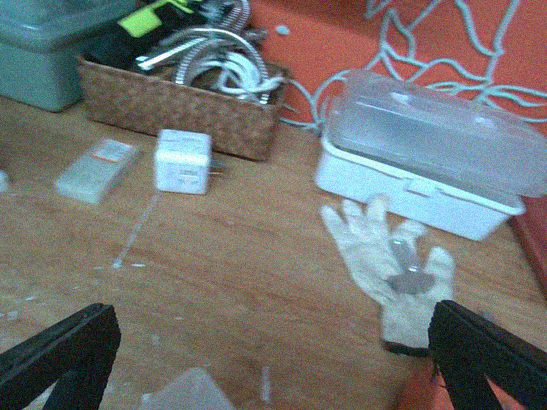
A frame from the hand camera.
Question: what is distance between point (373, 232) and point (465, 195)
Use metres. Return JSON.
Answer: {"answer_m": 0.122}

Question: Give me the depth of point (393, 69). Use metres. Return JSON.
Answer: {"answer_m": 0.519}

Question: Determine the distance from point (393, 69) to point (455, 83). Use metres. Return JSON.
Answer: {"answer_m": 0.097}

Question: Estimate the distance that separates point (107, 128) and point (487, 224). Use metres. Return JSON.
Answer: {"answer_m": 0.527}

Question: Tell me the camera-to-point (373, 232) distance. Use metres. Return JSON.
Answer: {"answer_m": 0.415}

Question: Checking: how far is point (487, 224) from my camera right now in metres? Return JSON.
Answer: {"answer_m": 0.431}

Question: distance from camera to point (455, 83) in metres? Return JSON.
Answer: {"answer_m": 0.508}

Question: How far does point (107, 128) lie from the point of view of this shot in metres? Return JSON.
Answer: {"answer_m": 0.455}

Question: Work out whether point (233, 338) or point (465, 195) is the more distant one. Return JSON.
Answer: {"answer": "point (465, 195)"}

